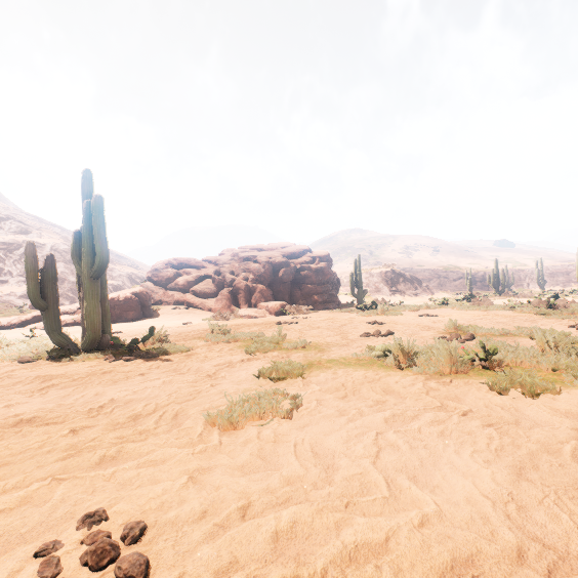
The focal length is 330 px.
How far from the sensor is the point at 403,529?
1.31 metres

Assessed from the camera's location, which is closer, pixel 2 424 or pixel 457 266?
pixel 2 424

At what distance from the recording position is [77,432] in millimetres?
2666

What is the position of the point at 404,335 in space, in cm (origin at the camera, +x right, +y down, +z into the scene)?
(249, 101, 693)

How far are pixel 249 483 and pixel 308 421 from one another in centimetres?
93

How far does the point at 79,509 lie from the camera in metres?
1.66

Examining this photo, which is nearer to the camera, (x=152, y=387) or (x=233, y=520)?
(x=233, y=520)

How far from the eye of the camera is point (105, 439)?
2480 mm

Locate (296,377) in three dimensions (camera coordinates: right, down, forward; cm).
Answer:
(10, 107, 394)

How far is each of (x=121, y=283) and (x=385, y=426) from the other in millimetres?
51862

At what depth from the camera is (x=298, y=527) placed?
1406 millimetres

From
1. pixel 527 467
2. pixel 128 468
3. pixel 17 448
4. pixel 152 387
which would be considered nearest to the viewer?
pixel 527 467

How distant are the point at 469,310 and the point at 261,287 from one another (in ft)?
32.8

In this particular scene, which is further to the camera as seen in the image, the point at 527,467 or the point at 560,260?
the point at 560,260

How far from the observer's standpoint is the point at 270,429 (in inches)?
94.3

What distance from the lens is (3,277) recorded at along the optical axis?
3870 cm

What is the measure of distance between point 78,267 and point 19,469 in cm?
543

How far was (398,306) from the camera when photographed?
53.9 feet

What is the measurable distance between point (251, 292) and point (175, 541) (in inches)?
648

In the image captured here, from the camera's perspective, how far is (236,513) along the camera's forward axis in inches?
60.0

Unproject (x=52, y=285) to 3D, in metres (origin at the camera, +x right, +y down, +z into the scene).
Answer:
(-4.75, -0.06, 6.86)

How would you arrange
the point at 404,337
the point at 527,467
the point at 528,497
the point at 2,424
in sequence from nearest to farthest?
the point at 528,497, the point at 527,467, the point at 2,424, the point at 404,337

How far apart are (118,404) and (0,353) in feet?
20.9
